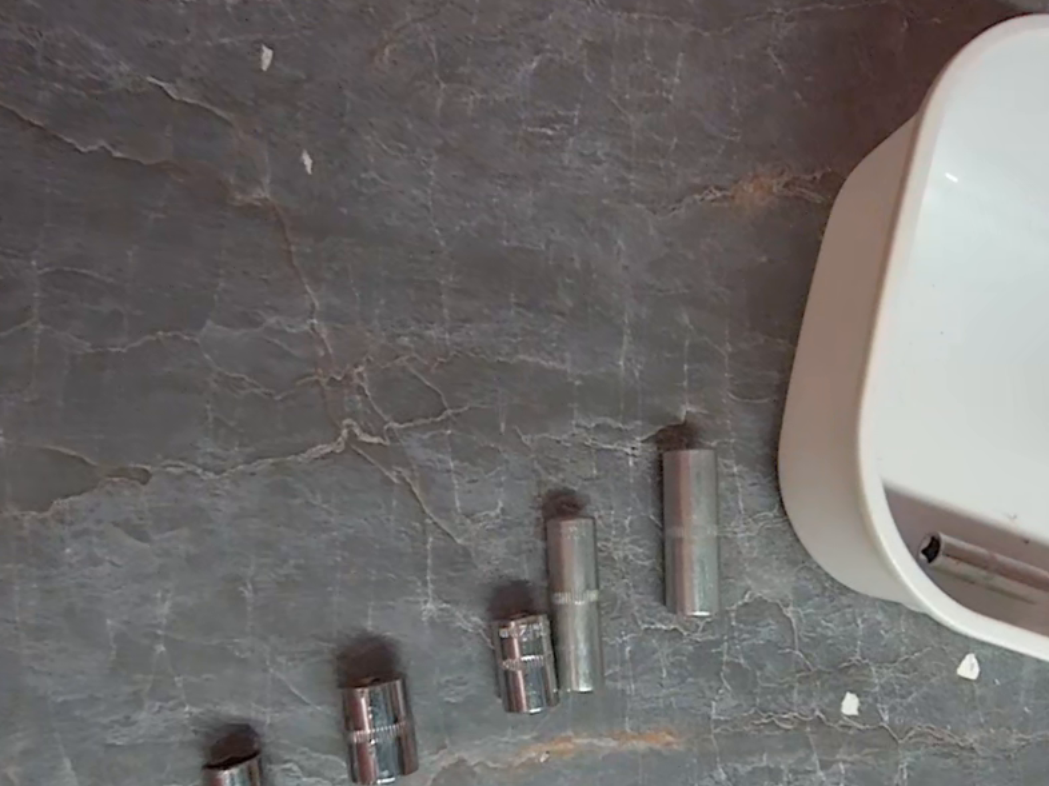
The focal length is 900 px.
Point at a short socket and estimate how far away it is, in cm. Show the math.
Pixel: (371, 705)
Edges: (372, 680), (386, 782)
Apparent span = sqrt((386 - 372)^2 + (782 - 680)^2) = 103 px
Physical span ≈ 2.6 cm
Distance from the camera = focal length * physical span / apparent span = 900 * 2.6 / 103 = 22.7 cm
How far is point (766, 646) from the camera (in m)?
0.292
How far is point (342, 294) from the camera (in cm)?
25.9
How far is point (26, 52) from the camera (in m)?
0.239
